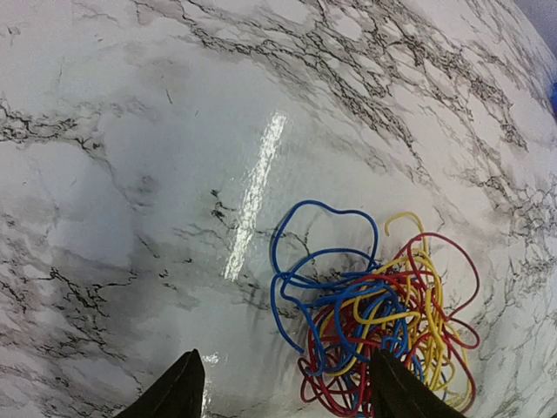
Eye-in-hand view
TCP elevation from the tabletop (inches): 2.1
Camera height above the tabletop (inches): 5.6
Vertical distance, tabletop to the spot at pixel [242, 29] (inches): 0.0
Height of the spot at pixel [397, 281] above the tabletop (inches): 1.1
